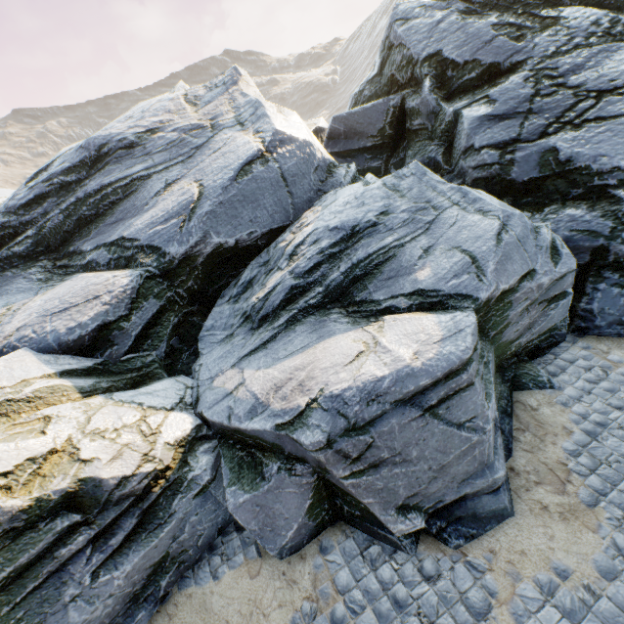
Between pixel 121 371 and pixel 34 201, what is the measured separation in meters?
8.06

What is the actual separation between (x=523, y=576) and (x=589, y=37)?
1066 cm

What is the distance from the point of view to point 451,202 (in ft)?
19.2

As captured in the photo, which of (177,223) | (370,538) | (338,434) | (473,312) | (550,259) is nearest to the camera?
(338,434)

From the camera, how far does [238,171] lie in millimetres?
7640

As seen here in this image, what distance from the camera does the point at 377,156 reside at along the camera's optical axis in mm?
11492

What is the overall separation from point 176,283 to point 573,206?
27.9ft

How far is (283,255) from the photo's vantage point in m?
6.95

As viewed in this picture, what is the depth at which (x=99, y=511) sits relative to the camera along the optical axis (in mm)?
4183

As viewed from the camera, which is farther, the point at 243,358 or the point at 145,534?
the point at 243,358

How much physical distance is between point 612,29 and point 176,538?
43.2 feet

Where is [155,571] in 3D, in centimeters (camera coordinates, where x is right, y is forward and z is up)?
(-225, 448, -371)

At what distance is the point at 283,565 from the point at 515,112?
996 centimetres

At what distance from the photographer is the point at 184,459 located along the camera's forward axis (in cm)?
499

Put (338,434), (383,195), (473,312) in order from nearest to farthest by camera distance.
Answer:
(338,434)
(473,312)
(383,195)

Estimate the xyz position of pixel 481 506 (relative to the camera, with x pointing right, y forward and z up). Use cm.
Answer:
(226, 416, -258)

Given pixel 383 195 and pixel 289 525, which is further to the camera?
pixel 383 195

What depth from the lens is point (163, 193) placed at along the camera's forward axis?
8.68m

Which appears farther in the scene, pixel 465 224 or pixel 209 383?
pixel 209 383

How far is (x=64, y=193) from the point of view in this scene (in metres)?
10.2

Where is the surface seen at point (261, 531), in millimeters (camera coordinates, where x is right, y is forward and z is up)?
(-695, 4313, -3025)

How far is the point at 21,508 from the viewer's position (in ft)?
12.4

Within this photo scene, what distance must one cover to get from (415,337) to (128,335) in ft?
18.0
